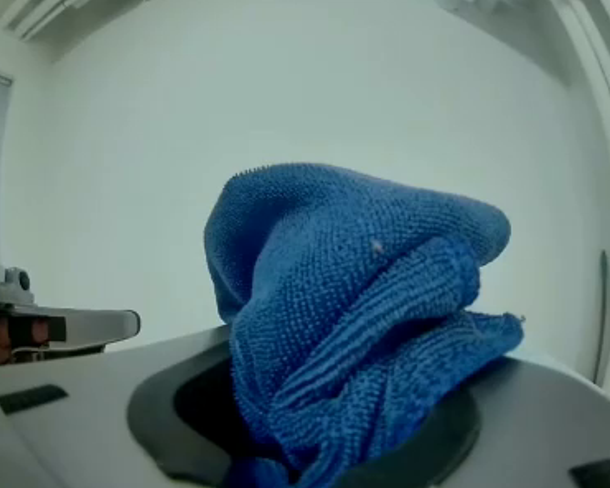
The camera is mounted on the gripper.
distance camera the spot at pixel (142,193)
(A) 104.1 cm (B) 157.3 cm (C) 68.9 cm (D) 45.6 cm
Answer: (A) 104.1 cm
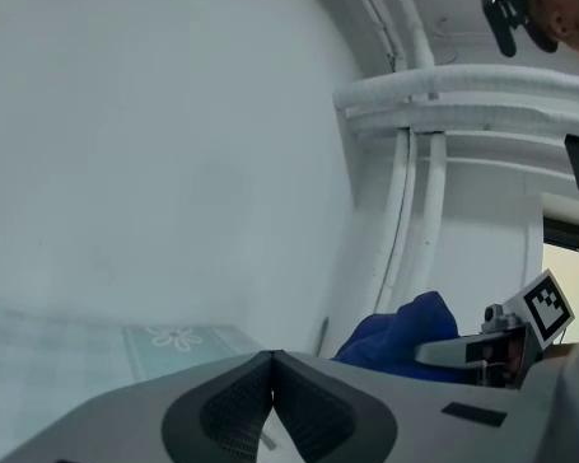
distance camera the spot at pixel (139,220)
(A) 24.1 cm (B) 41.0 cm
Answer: (B) 41.0 cm
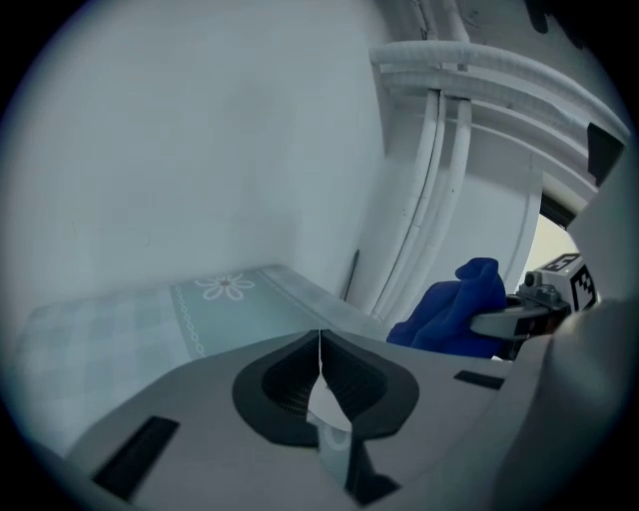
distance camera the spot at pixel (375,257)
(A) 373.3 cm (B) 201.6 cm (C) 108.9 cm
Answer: (C) 108.9 cm
